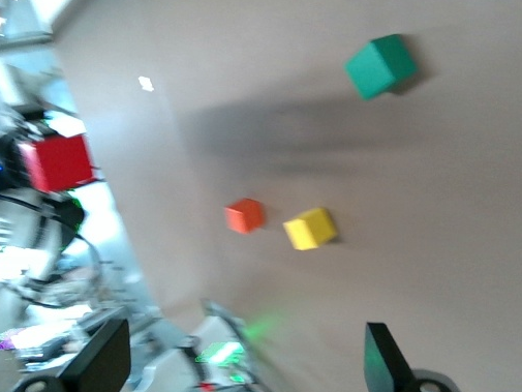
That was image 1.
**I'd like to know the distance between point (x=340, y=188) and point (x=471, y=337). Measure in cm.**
26.5 centimetres

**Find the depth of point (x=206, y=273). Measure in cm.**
113.8 centimetres

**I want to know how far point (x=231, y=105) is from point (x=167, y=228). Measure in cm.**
61.6 centimetres

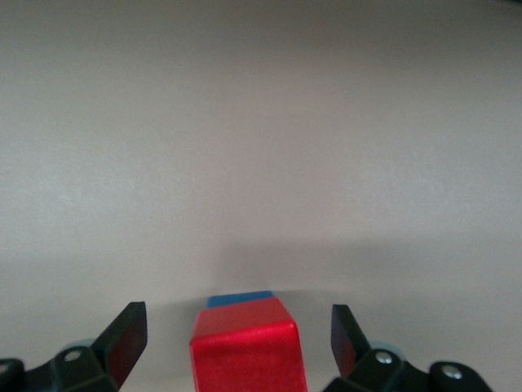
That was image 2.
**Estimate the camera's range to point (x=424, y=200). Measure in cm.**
25.8 centimetres

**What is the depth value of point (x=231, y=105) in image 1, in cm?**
72.6 centimetres

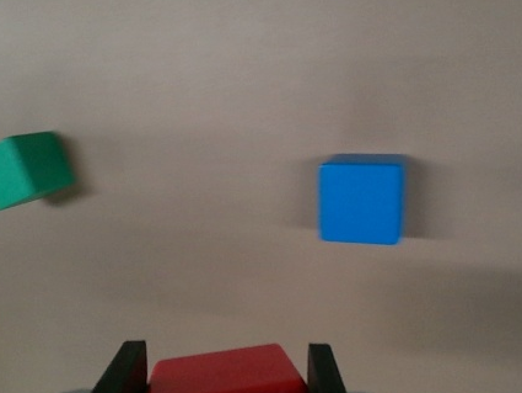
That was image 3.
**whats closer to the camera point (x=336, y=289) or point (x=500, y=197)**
point (x=500, y=197)

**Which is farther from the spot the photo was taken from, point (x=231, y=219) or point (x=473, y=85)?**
point (x=231, y=219)

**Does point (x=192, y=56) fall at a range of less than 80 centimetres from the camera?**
yes

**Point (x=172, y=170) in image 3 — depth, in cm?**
38.2 centimetres

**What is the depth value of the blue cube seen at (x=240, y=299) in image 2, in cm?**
22.3 centimetres

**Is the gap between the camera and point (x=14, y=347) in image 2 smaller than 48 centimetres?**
yes

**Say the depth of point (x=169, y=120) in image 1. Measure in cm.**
93.4 centimetres

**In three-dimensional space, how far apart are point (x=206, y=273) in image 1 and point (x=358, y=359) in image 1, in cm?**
52.7 centimetres

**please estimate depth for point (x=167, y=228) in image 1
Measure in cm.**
123.3 centimetres

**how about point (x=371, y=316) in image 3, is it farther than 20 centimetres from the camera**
yes

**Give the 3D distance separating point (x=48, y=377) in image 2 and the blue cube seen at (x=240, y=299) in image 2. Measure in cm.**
13.5 centimetres

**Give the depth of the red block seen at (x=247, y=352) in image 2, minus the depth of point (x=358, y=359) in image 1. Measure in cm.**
-59.4 centimetres

